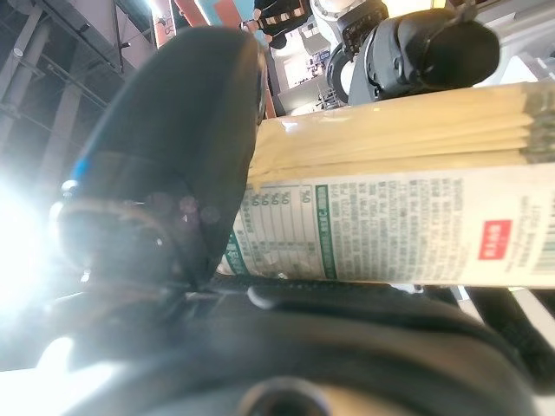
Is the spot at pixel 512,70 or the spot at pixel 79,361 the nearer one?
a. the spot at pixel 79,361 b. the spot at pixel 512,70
a
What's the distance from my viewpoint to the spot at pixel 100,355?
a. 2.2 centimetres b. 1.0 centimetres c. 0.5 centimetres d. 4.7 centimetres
d
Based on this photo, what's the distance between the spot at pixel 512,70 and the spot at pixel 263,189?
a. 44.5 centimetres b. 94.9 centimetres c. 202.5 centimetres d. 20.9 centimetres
a
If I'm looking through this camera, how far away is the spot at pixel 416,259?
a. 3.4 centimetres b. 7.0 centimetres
b
